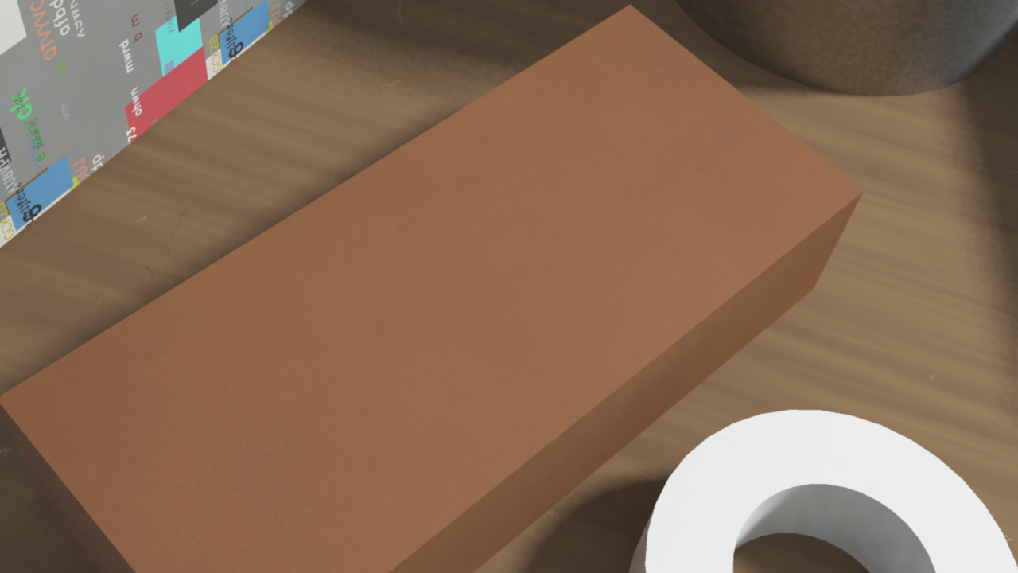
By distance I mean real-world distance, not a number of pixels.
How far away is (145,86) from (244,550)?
10.7 centimetres

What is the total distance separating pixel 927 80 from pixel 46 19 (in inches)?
7.04

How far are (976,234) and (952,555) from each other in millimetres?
85

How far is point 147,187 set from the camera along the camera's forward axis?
0.831ft

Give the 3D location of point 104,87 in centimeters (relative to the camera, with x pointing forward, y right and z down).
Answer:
(24.1, -7.4, -3.6)

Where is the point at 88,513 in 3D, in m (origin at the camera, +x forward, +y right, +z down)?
(0.183, -0.058, 0.031)

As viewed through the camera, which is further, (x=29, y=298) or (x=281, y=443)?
(x=29, y=298)

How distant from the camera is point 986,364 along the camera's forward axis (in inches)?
9.82

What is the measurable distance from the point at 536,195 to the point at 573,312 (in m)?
0.024

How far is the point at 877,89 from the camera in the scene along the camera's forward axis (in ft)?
0.932

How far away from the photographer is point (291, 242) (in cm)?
21.2

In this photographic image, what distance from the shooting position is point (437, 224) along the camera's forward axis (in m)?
0.217

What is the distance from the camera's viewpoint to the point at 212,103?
267 mm

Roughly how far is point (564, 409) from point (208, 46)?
11.3 cm

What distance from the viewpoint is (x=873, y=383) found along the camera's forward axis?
0.802 ft

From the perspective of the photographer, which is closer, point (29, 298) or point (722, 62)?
point (29, 298)

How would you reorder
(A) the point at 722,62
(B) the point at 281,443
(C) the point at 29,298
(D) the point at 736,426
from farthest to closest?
(A) the point at 722,62 → (C) the point at 29,298 → (D) the point at 736,426 → (B) the point at 281,443

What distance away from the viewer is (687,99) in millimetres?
238

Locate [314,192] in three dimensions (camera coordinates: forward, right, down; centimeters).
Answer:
(25.7, -3.8, -1.8)

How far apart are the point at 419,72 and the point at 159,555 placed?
12.9 centimetres

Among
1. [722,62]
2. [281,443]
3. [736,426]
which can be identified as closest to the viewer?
[281,443]

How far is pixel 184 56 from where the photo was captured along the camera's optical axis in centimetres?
25.7
